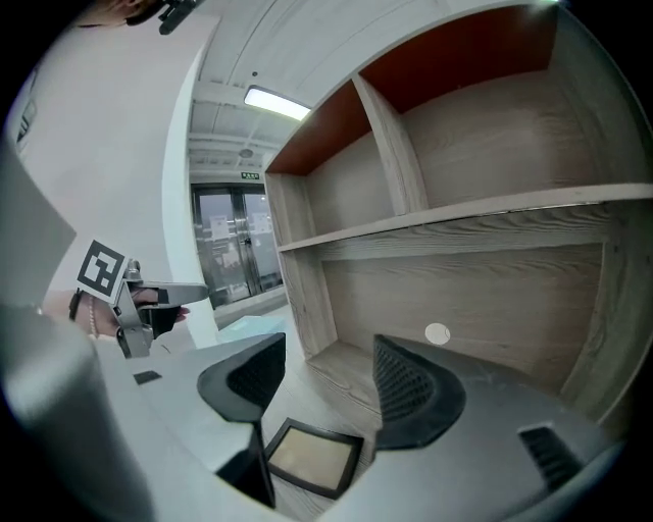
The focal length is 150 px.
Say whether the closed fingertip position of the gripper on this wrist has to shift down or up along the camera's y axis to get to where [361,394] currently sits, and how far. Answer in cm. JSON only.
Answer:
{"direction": "down", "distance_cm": 23.9}

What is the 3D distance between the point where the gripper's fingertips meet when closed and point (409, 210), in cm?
14.7

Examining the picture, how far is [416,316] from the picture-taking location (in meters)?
0.28

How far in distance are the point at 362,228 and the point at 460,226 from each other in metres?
0.15

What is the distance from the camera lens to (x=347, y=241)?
0.36m

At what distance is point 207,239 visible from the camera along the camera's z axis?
2.41 metres

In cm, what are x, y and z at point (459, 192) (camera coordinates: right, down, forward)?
(19.9, -10.4, 18.4)

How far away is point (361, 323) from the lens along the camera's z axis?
1.327ft

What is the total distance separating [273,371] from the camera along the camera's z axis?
7.7 centimetres

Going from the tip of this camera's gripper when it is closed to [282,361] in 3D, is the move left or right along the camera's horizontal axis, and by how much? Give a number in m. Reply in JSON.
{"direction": "left", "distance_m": 0.024}

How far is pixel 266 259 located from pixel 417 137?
3.34 meters

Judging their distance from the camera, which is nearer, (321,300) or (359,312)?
(359,312)

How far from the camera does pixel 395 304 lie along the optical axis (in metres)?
0.32

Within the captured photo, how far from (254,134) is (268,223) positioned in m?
1.83

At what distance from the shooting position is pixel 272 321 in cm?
72.6

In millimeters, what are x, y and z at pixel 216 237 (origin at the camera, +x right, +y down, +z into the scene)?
(-2143, -432, 2516)

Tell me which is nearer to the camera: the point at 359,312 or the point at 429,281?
the point at 429,281

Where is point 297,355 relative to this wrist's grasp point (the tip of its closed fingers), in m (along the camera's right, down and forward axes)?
(-0.096, 0.249, 0.329)

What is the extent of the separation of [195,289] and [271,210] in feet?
0.83

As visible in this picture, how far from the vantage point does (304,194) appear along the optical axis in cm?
42.5

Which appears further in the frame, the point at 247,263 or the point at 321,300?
the point at 247,263

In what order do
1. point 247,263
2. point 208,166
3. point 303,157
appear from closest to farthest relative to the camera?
point 303,157, point 208,166, point 247,263

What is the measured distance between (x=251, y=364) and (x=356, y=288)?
345mm

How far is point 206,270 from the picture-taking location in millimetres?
2403

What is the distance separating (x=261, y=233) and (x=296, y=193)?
302.2cm

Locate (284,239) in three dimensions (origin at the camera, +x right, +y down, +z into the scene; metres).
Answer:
(-0.117, -0.053, 0.382)

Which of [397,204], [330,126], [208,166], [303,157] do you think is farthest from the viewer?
[208,166]
